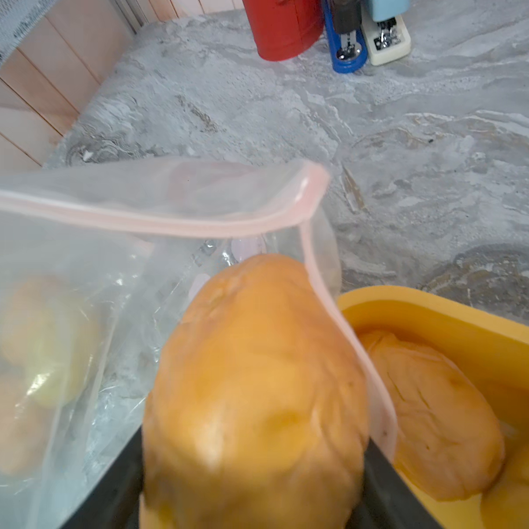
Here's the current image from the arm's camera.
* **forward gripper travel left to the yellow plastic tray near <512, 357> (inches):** 1.7
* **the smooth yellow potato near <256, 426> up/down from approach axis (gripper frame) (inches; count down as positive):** -1.2
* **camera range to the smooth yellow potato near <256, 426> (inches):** 2.5
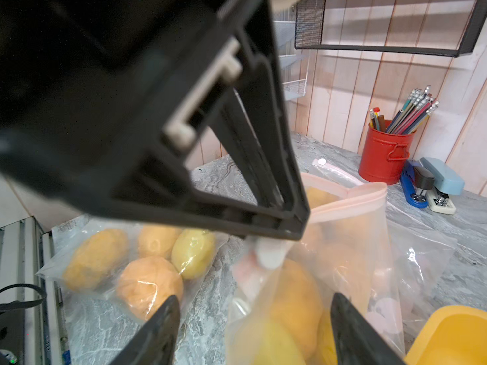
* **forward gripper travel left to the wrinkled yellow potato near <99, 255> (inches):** 6.4
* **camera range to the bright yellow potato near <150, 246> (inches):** 12.6
